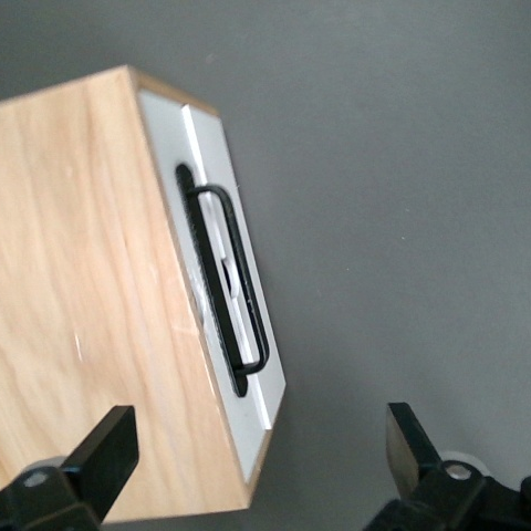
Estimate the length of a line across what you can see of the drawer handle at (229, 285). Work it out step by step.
Physical size ~ 16.6 cm
Edges: (203, 184), (253, 373)
Size in pixels = sqrt((253 - 203)**2 + (373 - 184)**2) = 196 px
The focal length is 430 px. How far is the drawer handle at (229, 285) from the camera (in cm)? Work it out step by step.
Depth = focal length * physical size / size in pixels = 430 * 16.6 / 196 = 36.4 cm
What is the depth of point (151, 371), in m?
0.329
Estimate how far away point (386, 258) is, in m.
0.500
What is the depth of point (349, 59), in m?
0.461
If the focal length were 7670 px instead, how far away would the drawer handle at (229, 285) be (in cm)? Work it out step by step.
Depth = focal length * physical size / size in pixels = 7670 * 16.6 / 196 = 649.6 cm
